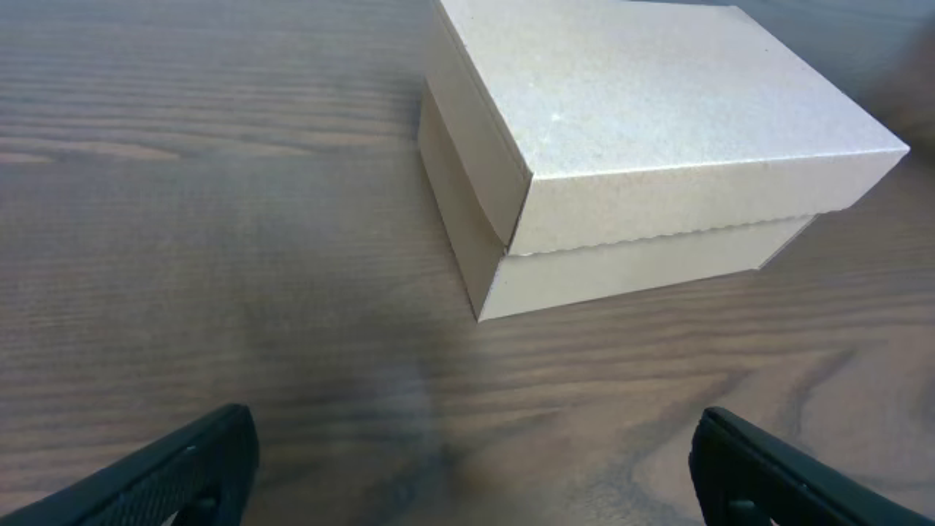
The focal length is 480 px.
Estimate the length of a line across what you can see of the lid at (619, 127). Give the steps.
Real size ≈ 20.6 cm
Edge pixels: (449, 127), (881, 127)
Apparent size = 881 - 449 = 432 px
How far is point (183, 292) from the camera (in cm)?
22.2
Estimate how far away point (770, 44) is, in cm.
26.1
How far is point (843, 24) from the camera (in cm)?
59.0
